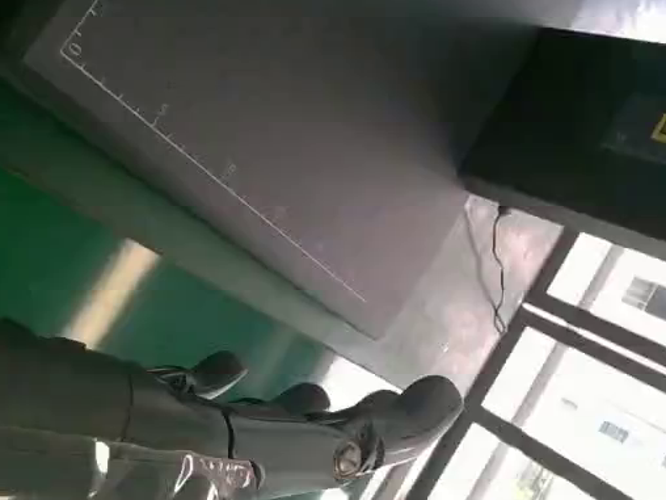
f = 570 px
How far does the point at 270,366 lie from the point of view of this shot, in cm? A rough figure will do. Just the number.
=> 45
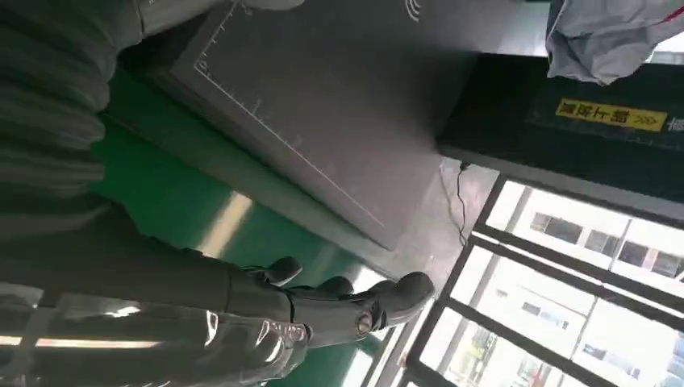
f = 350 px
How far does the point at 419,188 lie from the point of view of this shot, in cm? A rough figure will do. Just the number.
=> 47
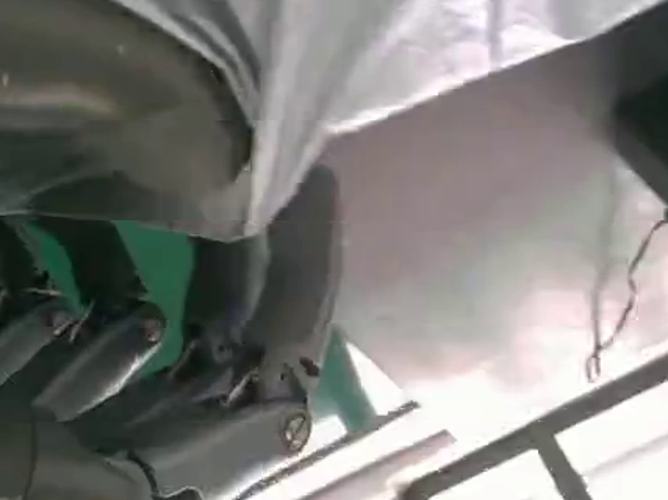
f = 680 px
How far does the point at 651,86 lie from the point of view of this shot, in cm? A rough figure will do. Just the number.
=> 32
